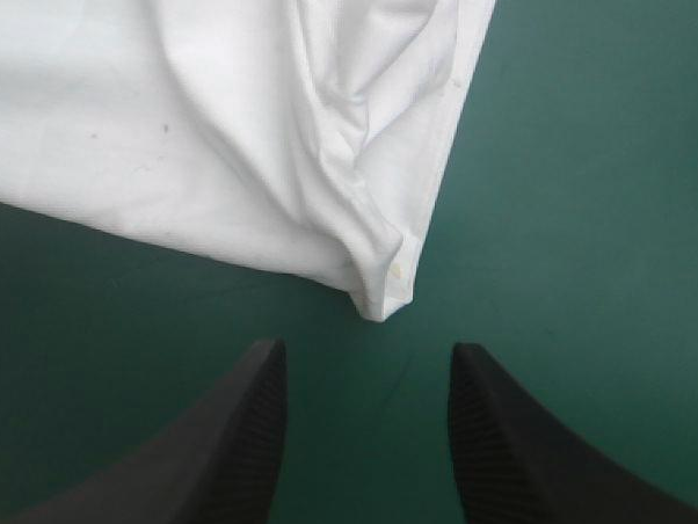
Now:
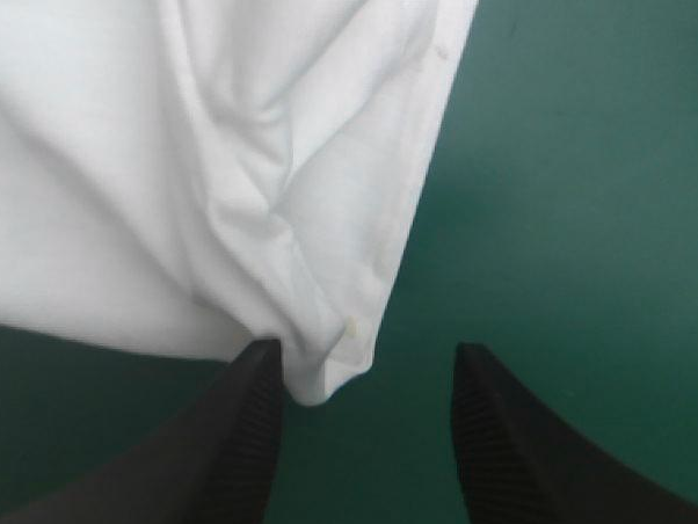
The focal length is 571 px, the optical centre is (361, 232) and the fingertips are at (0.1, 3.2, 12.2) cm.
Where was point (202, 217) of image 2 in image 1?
[315, 161]
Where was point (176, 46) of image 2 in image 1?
[303, 65]
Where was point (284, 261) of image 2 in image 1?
[363, 197]
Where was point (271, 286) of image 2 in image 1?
[357, 207]
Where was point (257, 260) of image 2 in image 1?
[348, 190]
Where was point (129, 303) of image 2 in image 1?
[261, 235]
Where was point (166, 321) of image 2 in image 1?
[284, 246]
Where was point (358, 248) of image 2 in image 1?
[400, 215]
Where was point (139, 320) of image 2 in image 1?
[268, 245]
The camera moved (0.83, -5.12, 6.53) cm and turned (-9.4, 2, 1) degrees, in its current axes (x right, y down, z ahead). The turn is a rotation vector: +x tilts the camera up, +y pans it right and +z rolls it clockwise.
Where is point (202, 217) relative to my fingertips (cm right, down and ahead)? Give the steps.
Match in image 1: (315, 161)
Lens distortion: small
With the camera's turn undone = (315, 161) rotated by (9.4, -2, -1) degrees = (291, 64)
Shift in y = 64 − 217 = -153 px
Pixels from centre = 64 − 232 = -168 px
Depth = (focal length × move down − pixels from centre × move ahead) / shift = (571 × (-5.12) − (-168) × 6.53) / (-153) = (-2923.52 − (-1097.04)) / (-153) = -1826.48 / (-153) = 11.9 cm
Right of the camera = (x − centre x) × depth / focal length = (202 − 361) × 11.9 / 571 = -3.3 cm
Down from the camera = (y − centre y) × depth / focal length = (217 − 232) × 11.9 / 571 = -0.3 cm
From the fingertips = (right, down, depth) − fingertips = (-3.3, -0.3, 11.9) − (0.1, 3.2, 12.2) = (-3.4, -3.5, -0.3) cm
Is that point where the fingertips would close? no
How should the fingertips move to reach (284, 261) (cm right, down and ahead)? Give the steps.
Match in image 1: (363, 197)
Lens distortion: small
With the camera's turn undone = (363, 197) rotated by (9.4, -2, -1) degrees = (341, 101)
Shift in y = 101 − 261 = -160 px
Pixels from centre = 101 − 232 = -131 px
Depth = (focal length × move down − pixels from centre × move ahead) / shift = (571 × (-5.12) − (-131) × 6.53) / (-160) = (-2923.52 − (-855.43)) / (-160) = -2068.09 / (-160) = 12.9 cm
Right of the camera = (x − centre x) × depth / focal length = (284 − 361) × 12.9 / 571 = -1.7 cm
Down from the camera = (y − centre y) × depth / focal length = (261 − 232) × 12.9 / 571 = 0.7 cm
From the fingertips = (right, down, depth) − fingertips = (-1.7, 0.7, 12.9) − (0.1, 3.2, 12.2) = (-1.8, -2.5, 0.7) cm
Is that point where the fingertips would close? no
